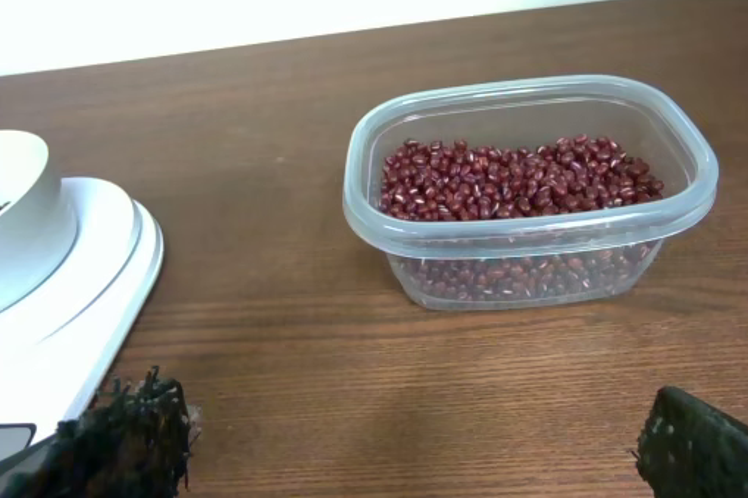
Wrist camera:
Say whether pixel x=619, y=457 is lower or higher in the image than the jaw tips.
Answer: Pixel x=619, y=457 is lower in the image.
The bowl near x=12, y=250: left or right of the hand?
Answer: Left.
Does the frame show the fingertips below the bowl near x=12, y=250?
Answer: Yes.
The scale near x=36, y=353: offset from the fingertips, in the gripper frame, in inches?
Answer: Shift 7.3 inches to the left, 3.0 inches down and 4.3 inches forward.
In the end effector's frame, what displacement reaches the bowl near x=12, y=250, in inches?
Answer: In the end effector's own frame, reaching the bowl near x=12, y=250 takes a move of 7.4 inches to the left, 1.0 inches down and 4.7 inches forward.
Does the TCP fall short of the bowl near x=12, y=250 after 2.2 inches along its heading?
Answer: Yes.
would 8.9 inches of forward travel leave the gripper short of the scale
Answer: No.
